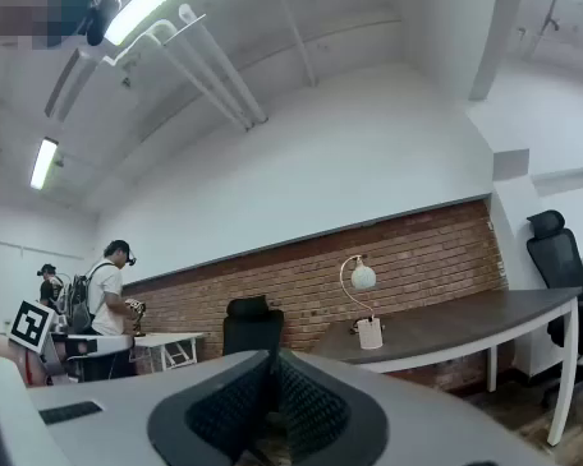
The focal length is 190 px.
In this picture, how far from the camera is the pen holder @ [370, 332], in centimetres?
62 centimetres
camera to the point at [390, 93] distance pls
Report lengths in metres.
1.57 metres
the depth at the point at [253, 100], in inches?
69 inches
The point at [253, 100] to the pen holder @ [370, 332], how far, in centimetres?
213 centimetres
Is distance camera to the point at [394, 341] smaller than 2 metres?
Yes
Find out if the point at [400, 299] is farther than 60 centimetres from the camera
Yes
